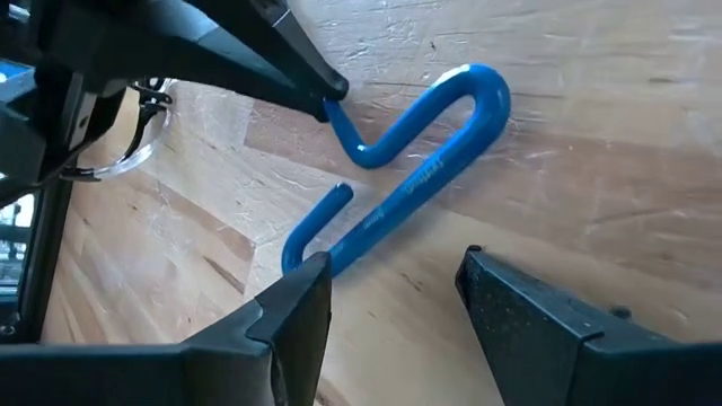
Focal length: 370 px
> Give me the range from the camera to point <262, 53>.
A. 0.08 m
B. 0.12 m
B
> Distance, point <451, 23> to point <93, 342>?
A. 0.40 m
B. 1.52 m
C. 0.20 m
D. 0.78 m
A
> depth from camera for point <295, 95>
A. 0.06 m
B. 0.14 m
B
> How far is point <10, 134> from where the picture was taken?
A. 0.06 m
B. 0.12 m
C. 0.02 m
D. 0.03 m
B
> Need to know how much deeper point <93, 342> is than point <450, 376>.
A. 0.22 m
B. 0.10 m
A
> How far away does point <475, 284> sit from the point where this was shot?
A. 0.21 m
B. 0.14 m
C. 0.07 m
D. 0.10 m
D
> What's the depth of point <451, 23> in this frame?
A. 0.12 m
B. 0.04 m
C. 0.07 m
A
